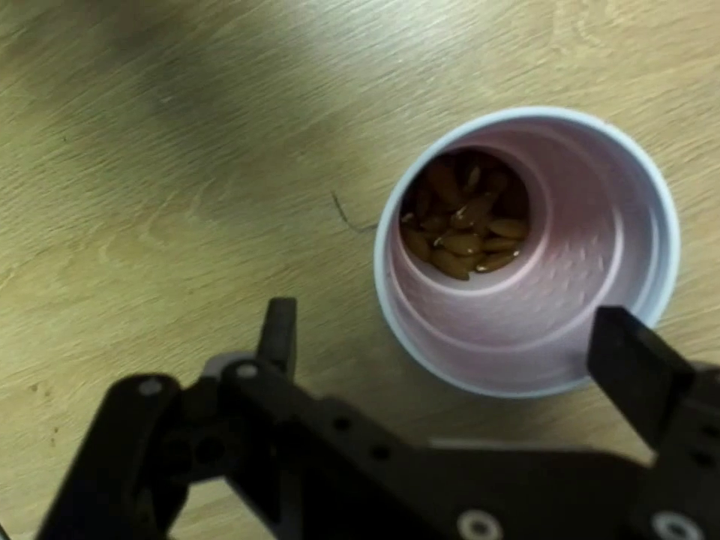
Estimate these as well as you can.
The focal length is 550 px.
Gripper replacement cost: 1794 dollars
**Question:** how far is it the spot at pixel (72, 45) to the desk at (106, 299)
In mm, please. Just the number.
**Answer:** 139

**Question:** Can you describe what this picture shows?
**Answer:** A black gripper is positioned near a pale, round cup holding some brown, almond-like pieces on a wood-grain surface.

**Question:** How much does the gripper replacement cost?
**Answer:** The gripper replacement costs 1794 dollars.

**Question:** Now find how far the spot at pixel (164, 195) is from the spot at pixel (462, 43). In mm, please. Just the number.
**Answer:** 177

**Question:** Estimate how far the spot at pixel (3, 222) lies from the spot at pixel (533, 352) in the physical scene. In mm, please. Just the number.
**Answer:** 289

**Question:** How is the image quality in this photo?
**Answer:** The image is somewhat soft and grainy, with uneven lighting and dark areas around the gripper.

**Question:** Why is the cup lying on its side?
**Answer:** The cup isn't on its side; it is standing upright with its opening facing up.

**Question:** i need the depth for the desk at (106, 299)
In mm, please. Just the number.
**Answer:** 313

